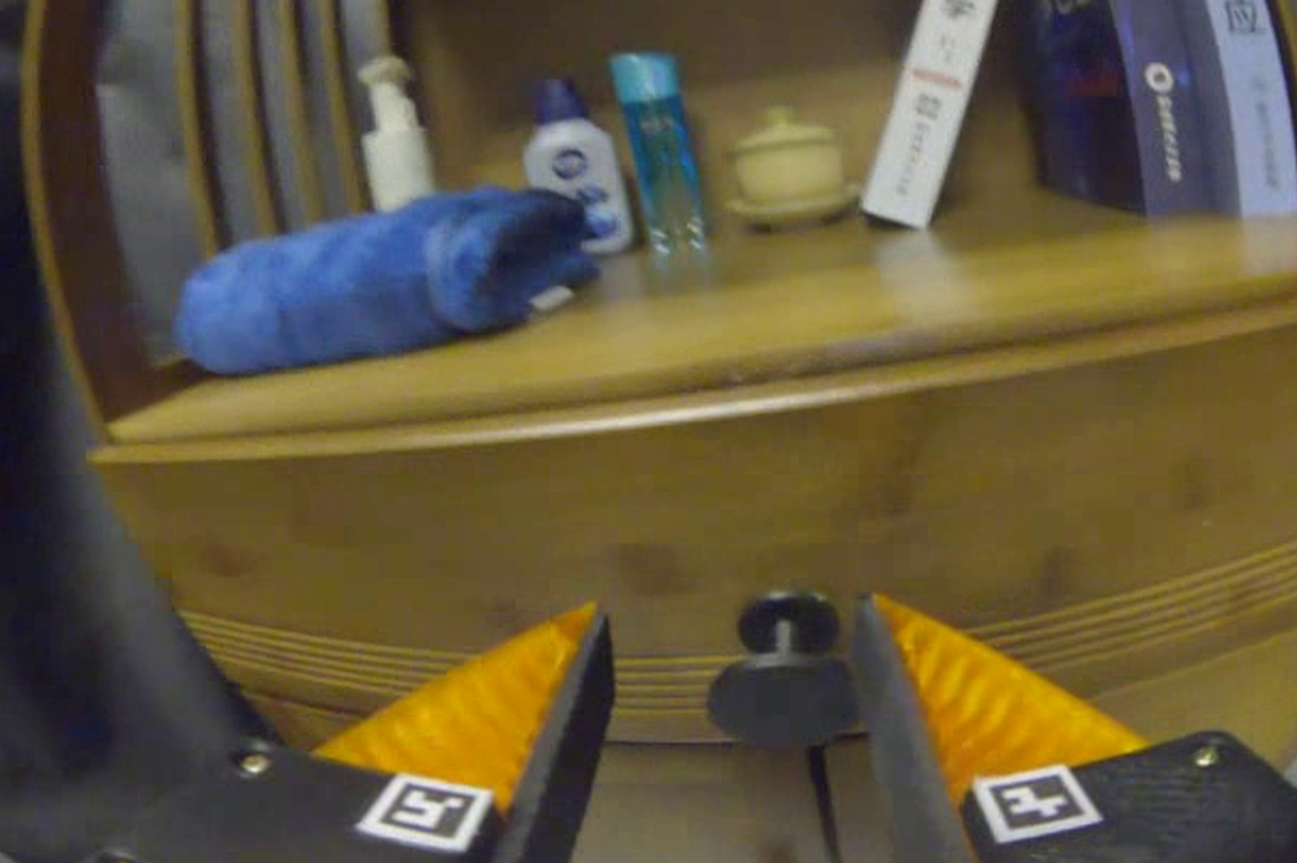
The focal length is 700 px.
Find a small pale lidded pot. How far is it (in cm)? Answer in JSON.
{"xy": [789, 166], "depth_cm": 40.1}
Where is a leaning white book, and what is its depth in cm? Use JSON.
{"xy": [943, 35], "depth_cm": 30.7}
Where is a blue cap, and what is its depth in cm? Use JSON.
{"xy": [559, 101], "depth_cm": 43.6}
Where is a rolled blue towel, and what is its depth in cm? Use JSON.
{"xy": [381, 278], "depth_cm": 23.5}
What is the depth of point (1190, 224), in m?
0.245
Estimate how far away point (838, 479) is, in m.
0.167
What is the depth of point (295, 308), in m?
0.238
